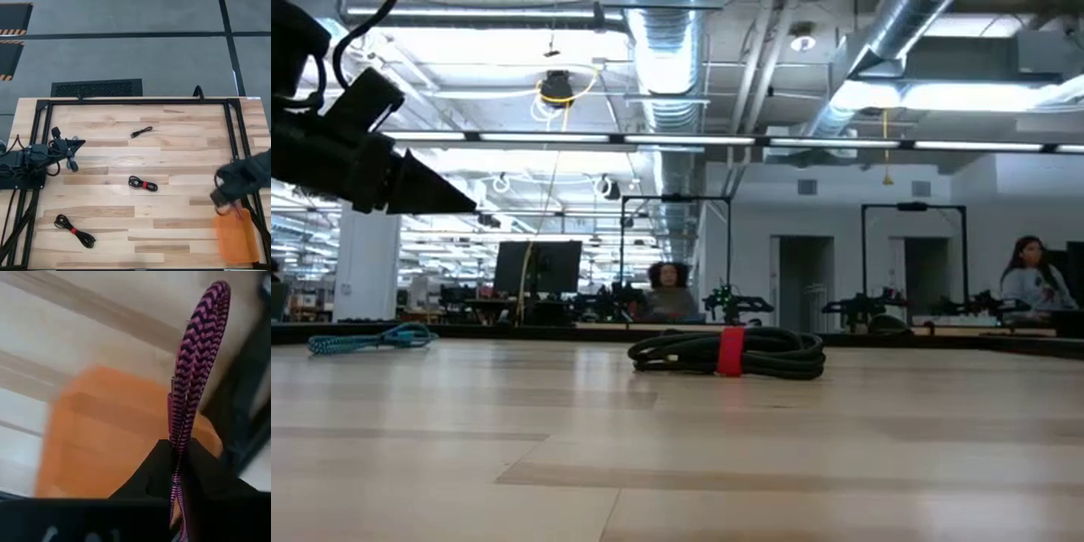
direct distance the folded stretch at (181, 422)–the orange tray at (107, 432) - 7.5 inches
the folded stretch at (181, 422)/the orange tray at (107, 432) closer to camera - the folded stretch
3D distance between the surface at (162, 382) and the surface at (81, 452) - 5.1 inches
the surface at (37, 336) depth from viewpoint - 9.0 inches
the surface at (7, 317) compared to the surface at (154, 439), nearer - the surface at (7, 317)
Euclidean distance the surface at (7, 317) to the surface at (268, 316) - 9.0 inches
